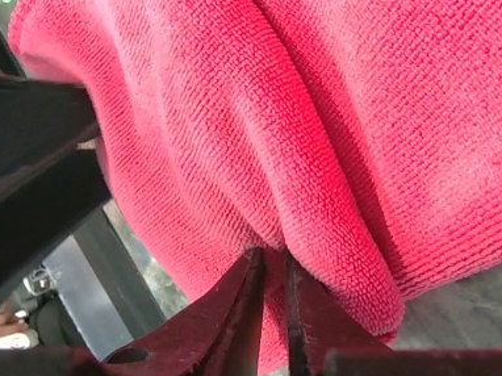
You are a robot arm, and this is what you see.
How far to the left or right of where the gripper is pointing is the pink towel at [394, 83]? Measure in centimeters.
Maybe 2.5 cm right.

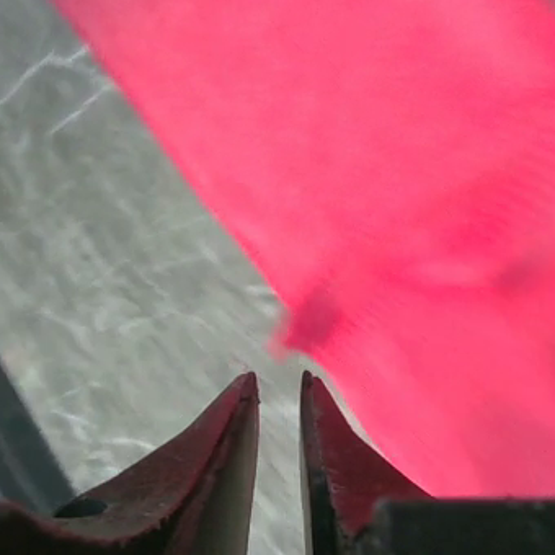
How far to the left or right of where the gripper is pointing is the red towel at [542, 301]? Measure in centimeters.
Maybe 7.5 cm right.

